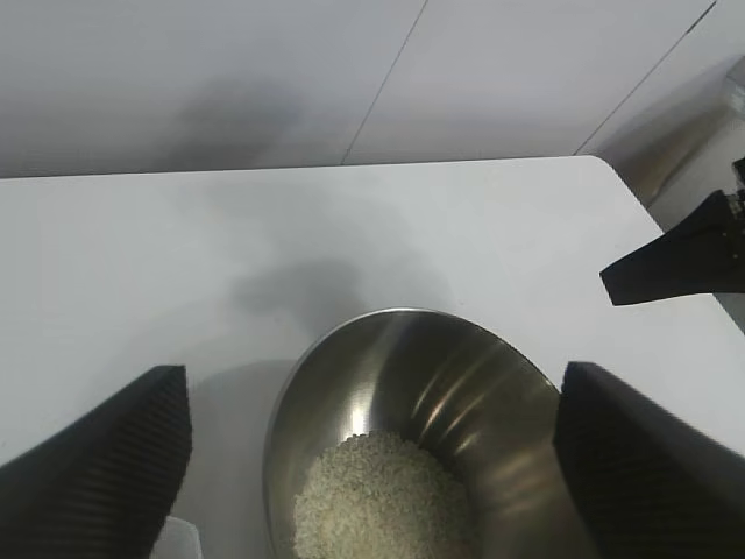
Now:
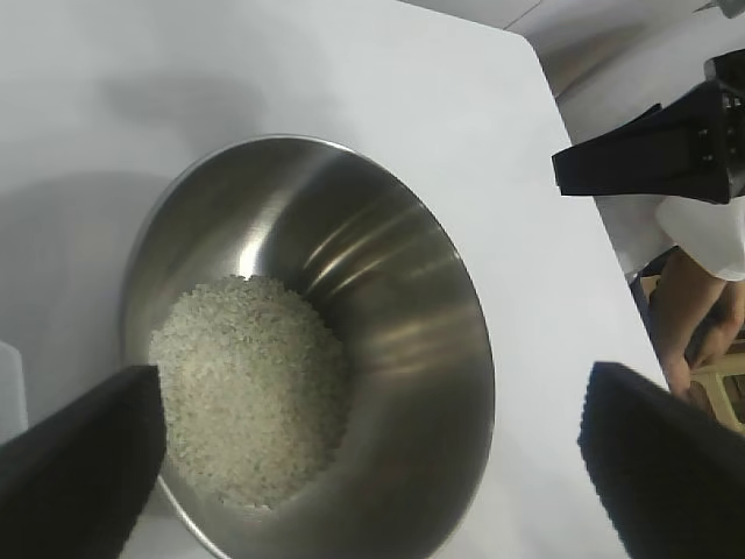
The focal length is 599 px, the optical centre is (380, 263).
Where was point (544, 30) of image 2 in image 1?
[618, 141]
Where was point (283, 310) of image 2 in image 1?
[403, 460]
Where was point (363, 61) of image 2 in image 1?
[443, 220]
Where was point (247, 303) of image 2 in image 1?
[370, 458]
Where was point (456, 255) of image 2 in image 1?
[548, 383]
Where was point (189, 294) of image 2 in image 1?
[320, 457]
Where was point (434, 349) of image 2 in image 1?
[549, 478]
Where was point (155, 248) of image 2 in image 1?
[282, 425]
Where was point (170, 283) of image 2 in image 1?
[301, 452]
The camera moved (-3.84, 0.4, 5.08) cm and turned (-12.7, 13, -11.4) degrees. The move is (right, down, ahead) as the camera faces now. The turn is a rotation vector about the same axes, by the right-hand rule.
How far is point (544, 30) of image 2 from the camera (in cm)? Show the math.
In image 1: (618, 141)
Lens distortion: small
Corrected for the turn = (618, 141) rotated by (12.7, -13, 11.4) degrees = (513, 45)
Parallax in x = 513 - 544 = -31 px
Pixels from centre = 513 - 380 = 133 px
Depth = (focal length * move right - pixels from centre * move ahead) / parallax = (599 * (-3.84) - 133 * 5.08) / (-31) = (-2300.16 - 675.64) / (-31) = -2975.8 / (-31) = 96.0 cm
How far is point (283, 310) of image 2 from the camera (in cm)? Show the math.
In image 1: (403, 460)
Lens distortion: small
Corrected for the turn = (403, 460) rotated by (12.7, -13, 11.4) degrees = (242, 311)
Parallax in x = 242 - 283 = -41 px
Pixels from centre = 242 - 380 = -138 px
Depth = (focal length * move right - pixels from centre * move ahead) / parallax = (599 * (-3.84) - (-138) * 5.08) / (-41) = (-2300.16 - (-701.04)) / (-41) = -1599.12 / (-41) = 39.0 cm
